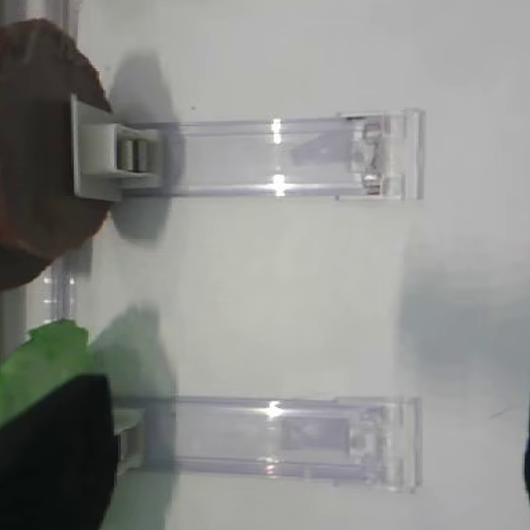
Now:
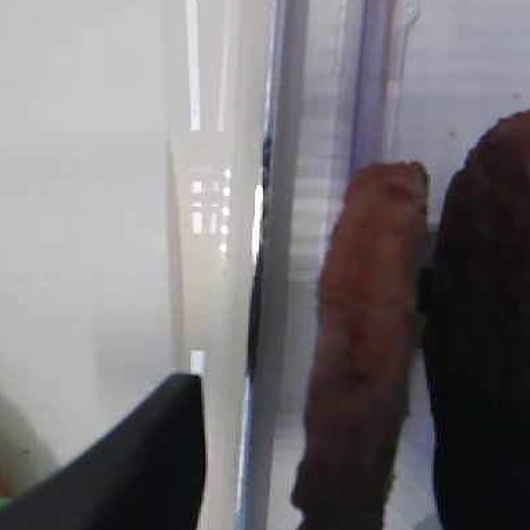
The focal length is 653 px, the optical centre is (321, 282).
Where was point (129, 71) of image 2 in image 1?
out of view
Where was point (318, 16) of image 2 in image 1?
[25, 14]
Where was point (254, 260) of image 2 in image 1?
hidden
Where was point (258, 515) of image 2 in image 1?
[16, 312]
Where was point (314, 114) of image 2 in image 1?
hidden
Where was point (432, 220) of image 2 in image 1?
[97, 121]
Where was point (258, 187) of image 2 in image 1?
hidden
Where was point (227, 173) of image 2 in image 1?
out of view
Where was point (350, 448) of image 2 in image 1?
out of view
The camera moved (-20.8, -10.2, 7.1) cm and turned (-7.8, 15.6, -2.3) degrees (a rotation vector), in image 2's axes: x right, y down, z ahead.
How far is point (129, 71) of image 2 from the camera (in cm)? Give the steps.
Same point in image 1: out of view, so can't triangulate
Depth ≈ 16.8 cm
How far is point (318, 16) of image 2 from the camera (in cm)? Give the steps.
Same point in image 1: (25, 14)
Lens distortion: small
Corrected for the turn = (25, 14) rotated by (7.8, -15.6, 2.3) degrees = (-248, -184)
Parallax in x = -248 - 318 = -566 px
Pixels from centre = -248 - 321 = -569 px
Depth = (focal length × move right - pixels from centre × move ahead) / parallax = (653 × (-20.8) - (-569) × 7.1) / (-566) = (-13582.4 - (-4039.9)) / (-566) = -9542.5 / (-566) = 16.9 cm
